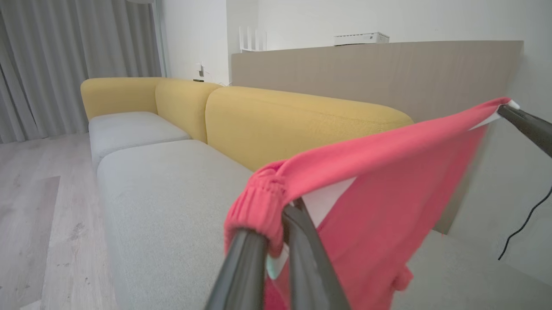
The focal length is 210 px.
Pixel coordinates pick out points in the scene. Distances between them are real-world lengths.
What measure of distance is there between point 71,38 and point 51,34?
170 millimetres

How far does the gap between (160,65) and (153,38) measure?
1.093 feet

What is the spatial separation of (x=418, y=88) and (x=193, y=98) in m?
1.268

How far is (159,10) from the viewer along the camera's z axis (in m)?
2.398

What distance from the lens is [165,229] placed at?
565 mm

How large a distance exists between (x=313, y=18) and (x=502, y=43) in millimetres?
954

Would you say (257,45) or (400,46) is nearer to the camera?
(400,46)

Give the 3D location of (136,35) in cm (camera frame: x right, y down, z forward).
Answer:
(-176.7, -164.7, 258.1)

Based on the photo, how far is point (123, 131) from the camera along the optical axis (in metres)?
1.387

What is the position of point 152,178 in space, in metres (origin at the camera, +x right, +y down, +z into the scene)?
(-0.478, 0.055, 0.804)

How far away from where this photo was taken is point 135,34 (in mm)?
2573

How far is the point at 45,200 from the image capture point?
47.93 inches

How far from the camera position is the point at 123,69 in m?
2.614

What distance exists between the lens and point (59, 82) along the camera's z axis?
224.6 centimetres

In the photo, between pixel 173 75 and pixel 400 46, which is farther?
pixel 173 75

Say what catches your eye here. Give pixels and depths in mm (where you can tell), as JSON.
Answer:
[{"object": "grey seat", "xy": [173, 193], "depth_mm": 713}, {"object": "garment", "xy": [380, 202]}, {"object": "yellow backrest", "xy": [280, 120], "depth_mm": 835}]

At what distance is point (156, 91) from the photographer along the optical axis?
6.868ft

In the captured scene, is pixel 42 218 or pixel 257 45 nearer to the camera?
pixel 42 218
